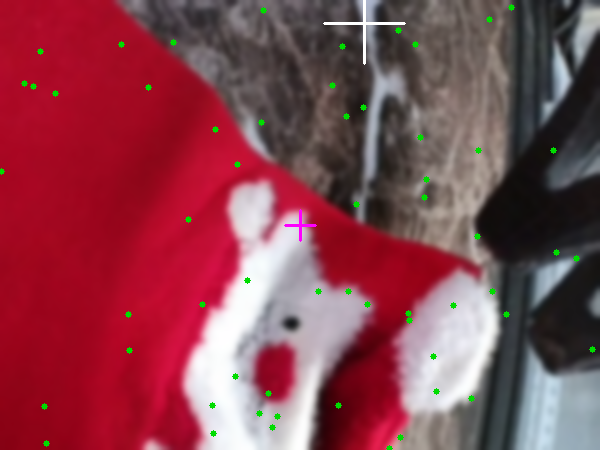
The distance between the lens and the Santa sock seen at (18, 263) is 6.5 cm.
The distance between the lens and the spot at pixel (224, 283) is 9.1 cm.
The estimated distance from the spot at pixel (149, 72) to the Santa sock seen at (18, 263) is 3.6 cm.
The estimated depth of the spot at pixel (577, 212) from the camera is 8.1 cm.
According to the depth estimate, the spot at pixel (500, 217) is 9.1 cm from the camera.
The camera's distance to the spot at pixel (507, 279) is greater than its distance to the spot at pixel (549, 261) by 13.6 cm.
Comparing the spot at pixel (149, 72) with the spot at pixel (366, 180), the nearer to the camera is the spot at pixel (149, 72).
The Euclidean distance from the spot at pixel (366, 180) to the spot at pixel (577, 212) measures 6.3 cm.
